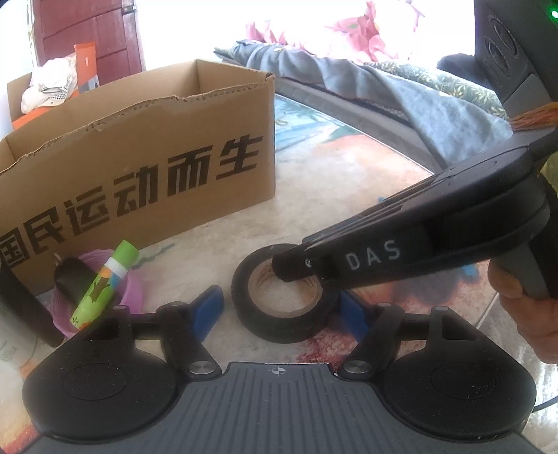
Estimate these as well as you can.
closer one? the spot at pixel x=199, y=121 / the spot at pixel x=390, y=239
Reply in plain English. The spot at pixel x=390, y=239 is in front.
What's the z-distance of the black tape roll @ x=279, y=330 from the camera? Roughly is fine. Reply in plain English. It's 134 millimetres away.
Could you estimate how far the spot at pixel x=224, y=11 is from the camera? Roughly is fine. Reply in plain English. Close to 1385 millimetres.
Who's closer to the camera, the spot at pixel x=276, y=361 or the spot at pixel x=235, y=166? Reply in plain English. The spot at pixel x=276, y=361.
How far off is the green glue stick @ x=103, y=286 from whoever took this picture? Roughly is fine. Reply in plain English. Estimated at 124 millimetres.
